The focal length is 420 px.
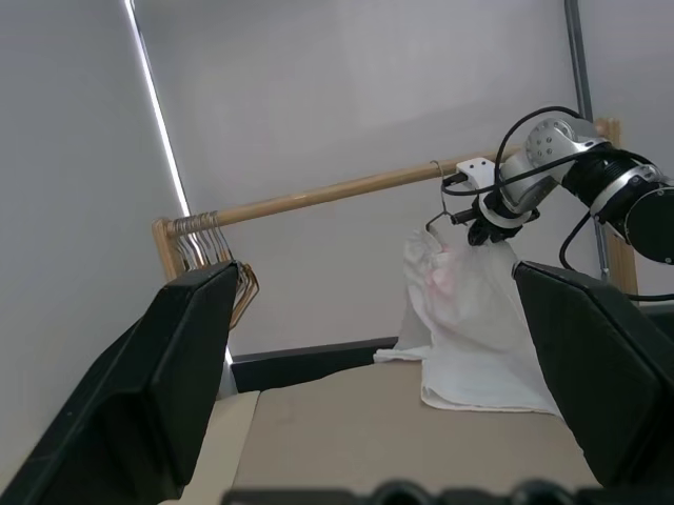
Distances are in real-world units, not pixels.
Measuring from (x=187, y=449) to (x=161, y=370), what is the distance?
1.9 centimetres

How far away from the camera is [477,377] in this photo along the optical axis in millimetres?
589

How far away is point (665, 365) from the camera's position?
0.062m

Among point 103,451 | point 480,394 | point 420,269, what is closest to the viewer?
point 103,451

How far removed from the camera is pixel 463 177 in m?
0.532

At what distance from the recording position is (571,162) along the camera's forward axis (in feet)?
1.310

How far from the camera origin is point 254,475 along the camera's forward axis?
49.3 cm

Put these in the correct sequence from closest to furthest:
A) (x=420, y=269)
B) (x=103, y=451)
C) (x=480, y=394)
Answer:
(x=103, y=451) < (x=480, y=394) < (x=420, y=269)

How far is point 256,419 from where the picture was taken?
0.623 metres

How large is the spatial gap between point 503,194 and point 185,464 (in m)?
0.471

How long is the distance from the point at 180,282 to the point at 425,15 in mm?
1135

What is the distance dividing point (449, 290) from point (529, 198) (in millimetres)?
251

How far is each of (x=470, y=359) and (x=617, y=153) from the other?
1.203 ft

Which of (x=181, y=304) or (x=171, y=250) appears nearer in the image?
(x=181, y=304)

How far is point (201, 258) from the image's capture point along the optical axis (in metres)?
0.707

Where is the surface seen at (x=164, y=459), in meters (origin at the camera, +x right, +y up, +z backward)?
(-0.028, -0.034, -0.069)

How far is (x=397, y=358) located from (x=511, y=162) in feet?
1.223

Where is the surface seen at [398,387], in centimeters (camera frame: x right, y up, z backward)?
(9.3, -19.6, -61.1)

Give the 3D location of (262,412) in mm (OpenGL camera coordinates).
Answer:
(-112, -243, -635)

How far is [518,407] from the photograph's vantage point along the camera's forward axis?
507mm

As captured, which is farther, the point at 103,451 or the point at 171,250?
the point at 171,250

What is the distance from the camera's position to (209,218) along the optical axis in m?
0.691
